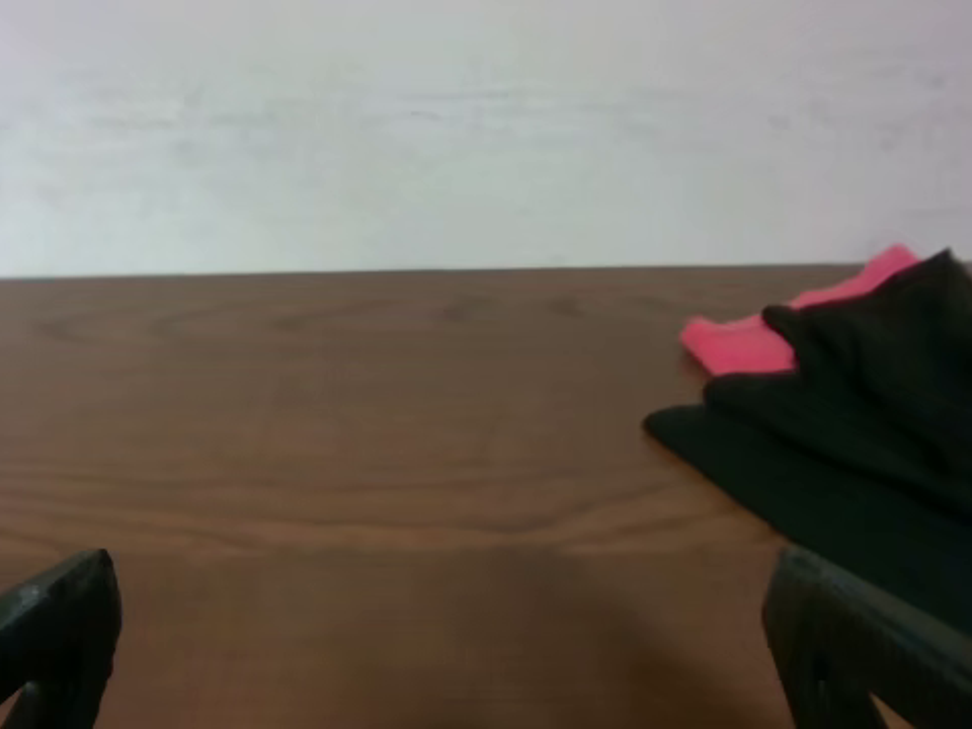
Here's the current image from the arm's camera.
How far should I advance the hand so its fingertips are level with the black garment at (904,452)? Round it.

Approx. 9in

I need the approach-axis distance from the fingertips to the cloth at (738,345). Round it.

Approx. 14in

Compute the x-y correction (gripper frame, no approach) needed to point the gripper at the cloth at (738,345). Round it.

Right: 8in, then down: 4in

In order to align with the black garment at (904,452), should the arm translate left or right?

Right

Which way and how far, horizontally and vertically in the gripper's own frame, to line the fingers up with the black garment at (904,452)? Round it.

Right: 10in, then down: 5in

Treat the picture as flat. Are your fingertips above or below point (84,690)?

Above

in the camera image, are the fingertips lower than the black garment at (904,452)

Yes

